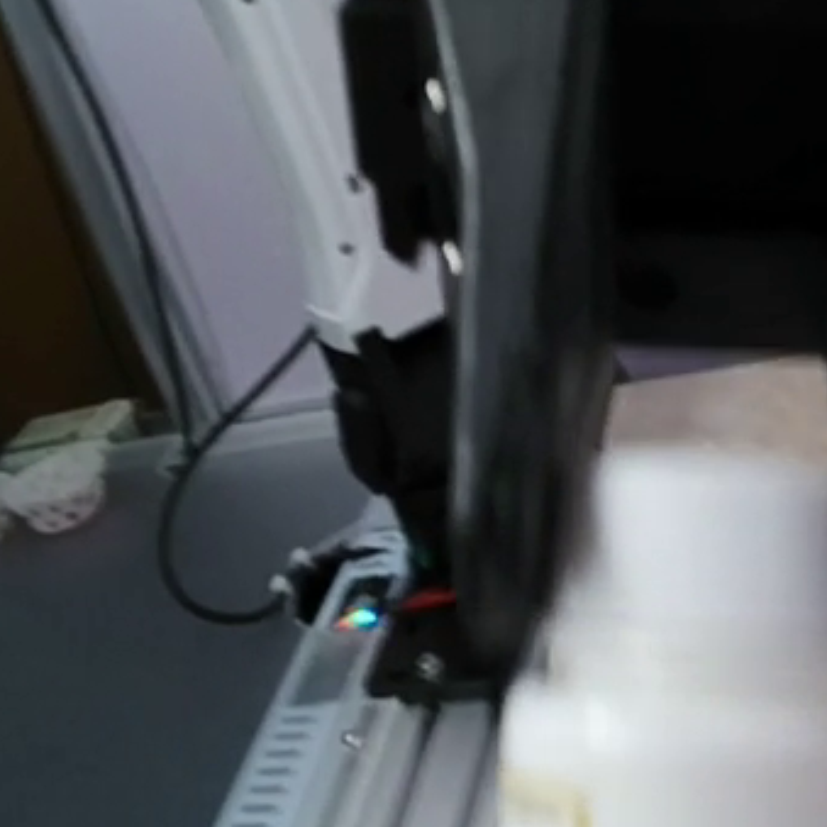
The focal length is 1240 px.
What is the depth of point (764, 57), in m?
0.141
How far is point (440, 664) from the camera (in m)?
0.548
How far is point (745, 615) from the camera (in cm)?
8.6
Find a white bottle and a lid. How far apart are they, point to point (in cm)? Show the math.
White bottle: at (701, 776), depth ≈ 8.4 cm
Lid: at (706, 545), depth ≈ 8.7 cm
Offset in the image plane ≈ 1.6 cm
Depth offset = 8.7 - 8.4 = 0.3 cm
Distance = √(offset in the image plane² + depth offset²) = √(1.6² + 0.3²) = 1.6 cm
